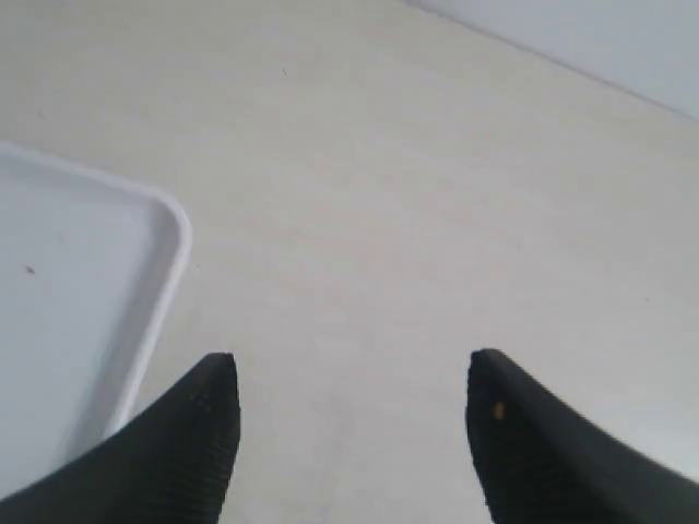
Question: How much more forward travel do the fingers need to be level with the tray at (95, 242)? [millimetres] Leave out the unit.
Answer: 166

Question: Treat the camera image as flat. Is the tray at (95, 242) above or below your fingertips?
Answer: above

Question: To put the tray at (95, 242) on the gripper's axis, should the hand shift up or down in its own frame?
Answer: down

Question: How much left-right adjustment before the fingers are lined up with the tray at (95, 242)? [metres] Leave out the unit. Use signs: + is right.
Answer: -0.131

